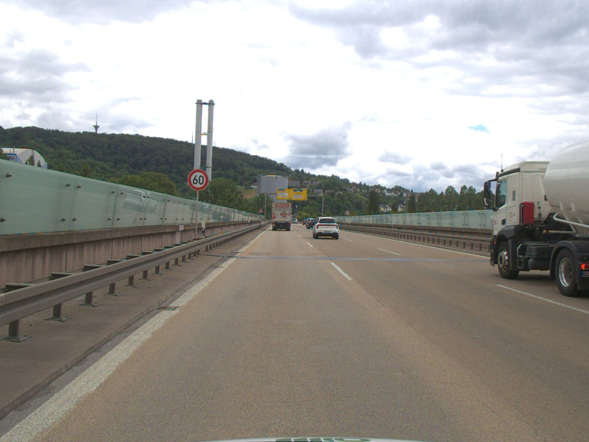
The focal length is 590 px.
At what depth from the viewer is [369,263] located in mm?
20872

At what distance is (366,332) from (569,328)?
10.1 feet

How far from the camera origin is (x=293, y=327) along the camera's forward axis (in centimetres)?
850

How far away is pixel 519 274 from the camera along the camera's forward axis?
15.5m

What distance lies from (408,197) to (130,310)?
41702 millimetres

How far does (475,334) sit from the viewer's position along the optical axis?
819 cm

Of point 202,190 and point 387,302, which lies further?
point 202,190

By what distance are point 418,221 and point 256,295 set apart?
37705 millimetres

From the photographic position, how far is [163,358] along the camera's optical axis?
6.54 m

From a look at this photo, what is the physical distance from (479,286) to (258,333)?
7894 millimetres

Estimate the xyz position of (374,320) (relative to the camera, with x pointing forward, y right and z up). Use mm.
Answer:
(9236, 1234, -1467)

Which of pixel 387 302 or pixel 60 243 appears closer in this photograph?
pixel 60 243

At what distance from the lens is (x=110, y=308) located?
926 cm

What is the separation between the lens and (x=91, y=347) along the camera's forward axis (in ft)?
22.2

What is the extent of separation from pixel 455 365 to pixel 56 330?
15.7ft

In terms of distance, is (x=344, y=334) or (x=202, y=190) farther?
(x=202, y=190)

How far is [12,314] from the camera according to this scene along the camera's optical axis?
583cm

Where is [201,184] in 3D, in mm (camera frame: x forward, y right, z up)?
(21440, -3347, 1248)

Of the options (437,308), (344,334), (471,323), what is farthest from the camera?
(437,308)

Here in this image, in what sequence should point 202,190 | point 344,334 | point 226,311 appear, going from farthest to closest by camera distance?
1. point 202,190
2. point 226,311
3. point 344,334

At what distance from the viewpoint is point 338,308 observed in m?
10.5

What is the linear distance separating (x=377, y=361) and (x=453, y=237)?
95.0 feet

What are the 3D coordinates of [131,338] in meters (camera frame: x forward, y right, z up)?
(7.55, -2.07, -1.42)
